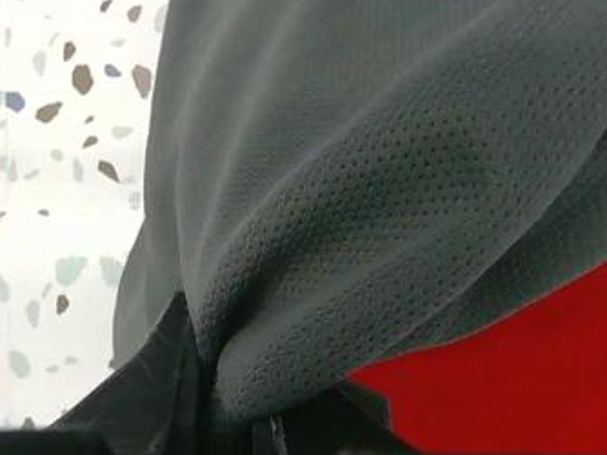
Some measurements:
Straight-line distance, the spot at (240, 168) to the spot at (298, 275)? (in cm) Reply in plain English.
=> 2.3 centimetres
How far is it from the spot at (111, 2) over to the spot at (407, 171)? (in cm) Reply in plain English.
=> ~38.8 centimetres
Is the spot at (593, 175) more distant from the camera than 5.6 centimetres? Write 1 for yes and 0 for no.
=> 1
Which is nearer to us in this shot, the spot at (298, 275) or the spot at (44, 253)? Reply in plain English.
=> The spot at (298, 275) is closer.
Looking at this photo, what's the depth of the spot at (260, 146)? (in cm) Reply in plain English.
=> Roughly 10.9 centimetres.
